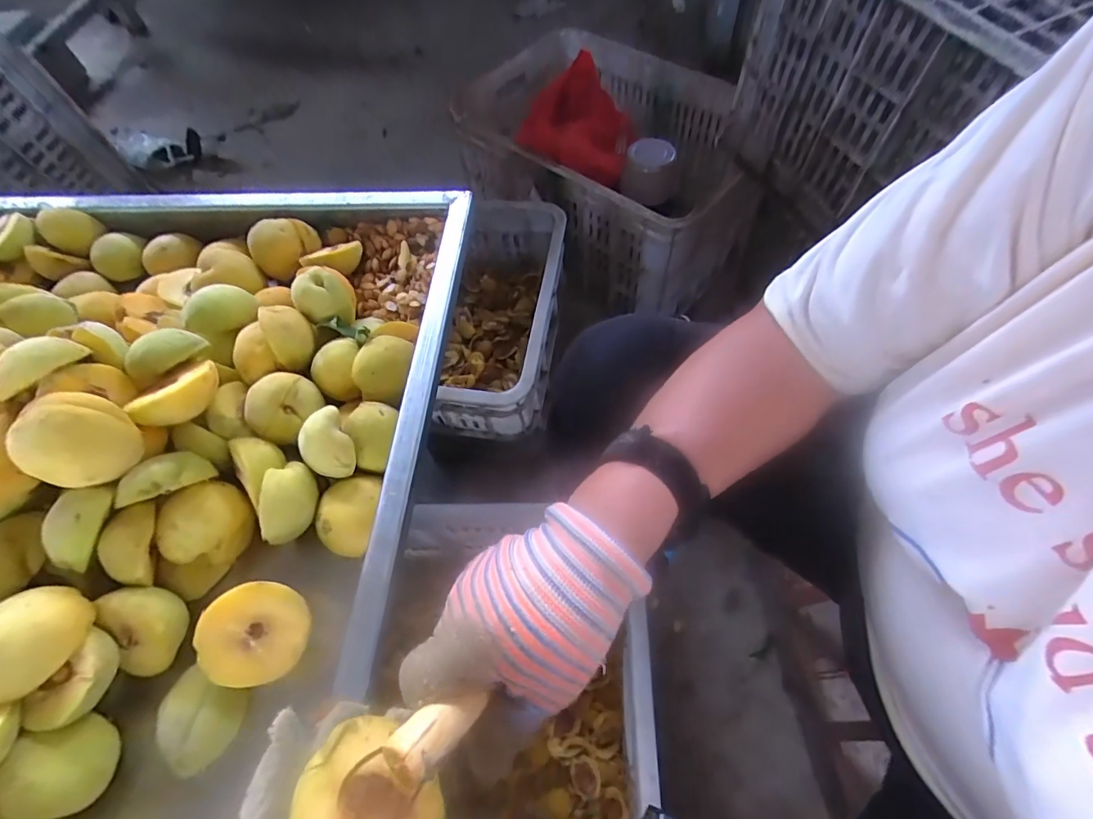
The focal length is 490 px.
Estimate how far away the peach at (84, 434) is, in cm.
33.0
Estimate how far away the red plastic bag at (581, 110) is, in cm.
80.1
